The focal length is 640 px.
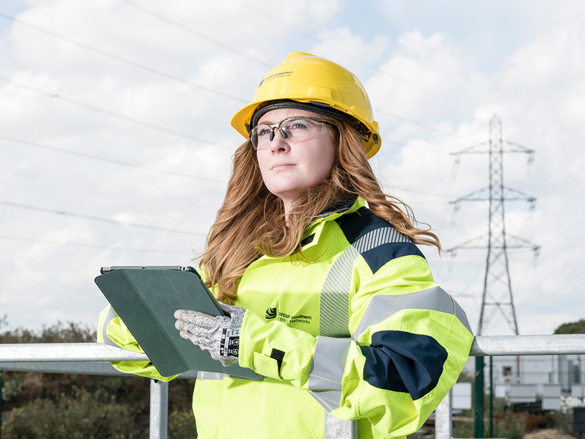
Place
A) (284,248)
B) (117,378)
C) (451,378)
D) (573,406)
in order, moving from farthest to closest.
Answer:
(573,406), (117,378), (284,248), (451,378)

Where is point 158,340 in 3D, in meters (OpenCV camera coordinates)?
(-0.39, 0.36, 1.88)

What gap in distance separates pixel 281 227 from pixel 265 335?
650 mm

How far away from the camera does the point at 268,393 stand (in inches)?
70.7

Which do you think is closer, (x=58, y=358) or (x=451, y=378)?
(x=451, y=378)

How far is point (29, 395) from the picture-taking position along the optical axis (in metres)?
10.4

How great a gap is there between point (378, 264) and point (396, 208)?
0.32 meters

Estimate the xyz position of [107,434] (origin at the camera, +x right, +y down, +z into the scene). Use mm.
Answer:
(-2849, 3306, 9844)

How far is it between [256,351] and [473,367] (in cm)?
1234

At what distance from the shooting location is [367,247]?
1.80 metres

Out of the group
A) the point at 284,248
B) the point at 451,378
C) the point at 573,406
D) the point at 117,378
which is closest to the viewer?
the point at 451,378

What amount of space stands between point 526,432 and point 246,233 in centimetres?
1287

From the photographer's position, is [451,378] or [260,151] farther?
[260,151]

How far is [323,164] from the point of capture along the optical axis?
83.0 inches

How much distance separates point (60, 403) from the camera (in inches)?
395

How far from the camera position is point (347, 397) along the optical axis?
155 centimetres

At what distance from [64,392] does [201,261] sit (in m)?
9.24

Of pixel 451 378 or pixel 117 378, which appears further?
pixel 117 378

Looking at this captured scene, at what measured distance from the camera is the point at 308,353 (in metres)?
1.56

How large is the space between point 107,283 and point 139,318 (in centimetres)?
15

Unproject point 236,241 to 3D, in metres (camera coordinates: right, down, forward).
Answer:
(-0.20, 0.08, 2.24)

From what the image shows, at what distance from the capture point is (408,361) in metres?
1.52

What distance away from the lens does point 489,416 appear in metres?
11.6
